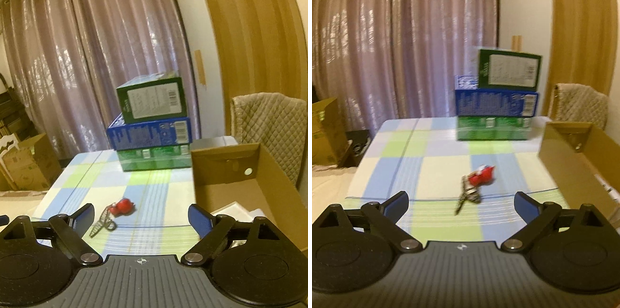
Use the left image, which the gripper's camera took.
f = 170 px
more distant of the cardboard box near (279,189) / the spot at (58,88) = The spot at (58,88).
the spot at (218,224) compared to the spot at (5,154), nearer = The spot at (218,224).
measured distance the cardboard box near (279,189) to the spot at (5,154) = 1.78 m.
measured depth of the spot at (196,126) = 1.60 m.
range to the spot at (39,77) = 1.45 m.
the spot at (193,98) z distance from camera = 1.49 m.
the spot at (190,95) depth value = 1.49 m.
